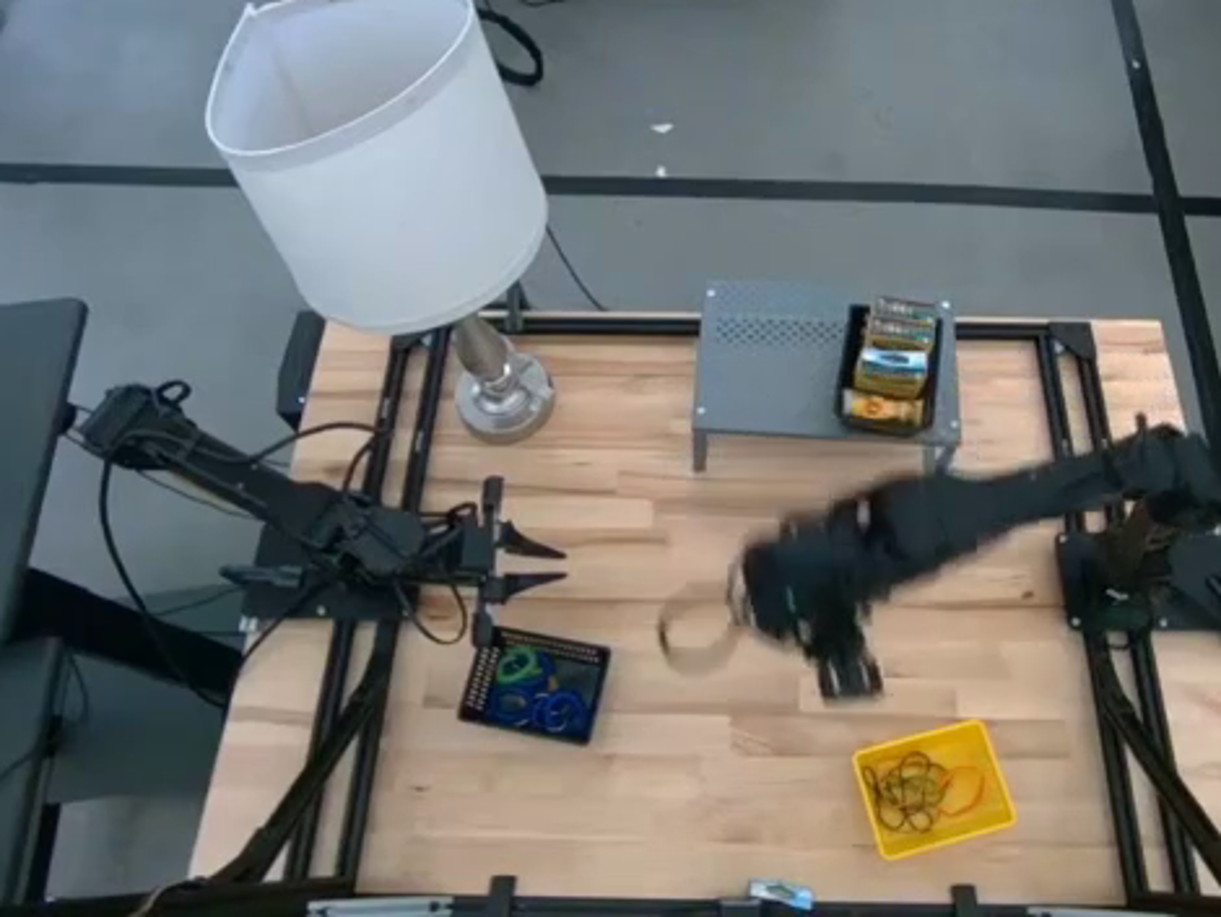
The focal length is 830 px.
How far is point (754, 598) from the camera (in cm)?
70.9
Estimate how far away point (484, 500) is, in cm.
89.2
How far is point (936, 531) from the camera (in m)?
0.593
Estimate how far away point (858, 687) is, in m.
0.707
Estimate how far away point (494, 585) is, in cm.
87.8
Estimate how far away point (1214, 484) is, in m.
0.666
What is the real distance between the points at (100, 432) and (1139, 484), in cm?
97.3
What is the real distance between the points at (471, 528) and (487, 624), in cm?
10.6
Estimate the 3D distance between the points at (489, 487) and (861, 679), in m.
0.442
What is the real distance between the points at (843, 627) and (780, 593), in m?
0.133
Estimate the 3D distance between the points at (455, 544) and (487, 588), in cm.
6.5
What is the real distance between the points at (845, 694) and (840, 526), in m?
0.163
